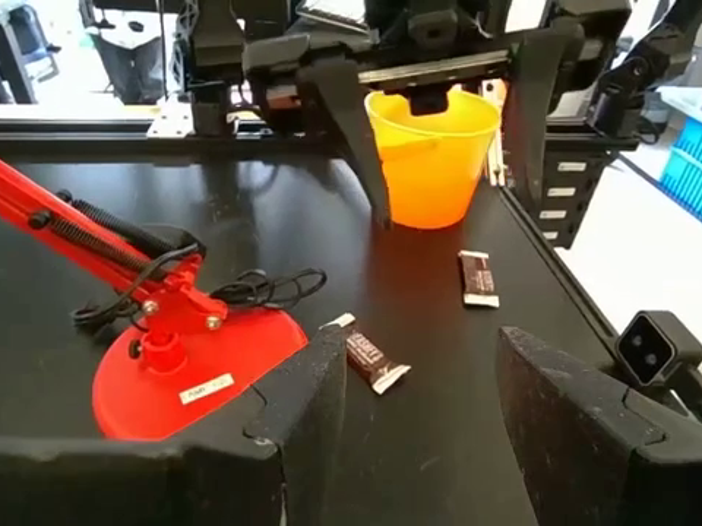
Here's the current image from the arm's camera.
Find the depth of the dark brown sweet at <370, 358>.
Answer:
36.2 cm.
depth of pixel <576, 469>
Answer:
6.7 cm.
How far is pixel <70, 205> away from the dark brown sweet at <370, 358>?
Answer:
22.2 cm.
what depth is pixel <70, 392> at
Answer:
33.5 cm.
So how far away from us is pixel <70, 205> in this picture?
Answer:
26.2 cm.
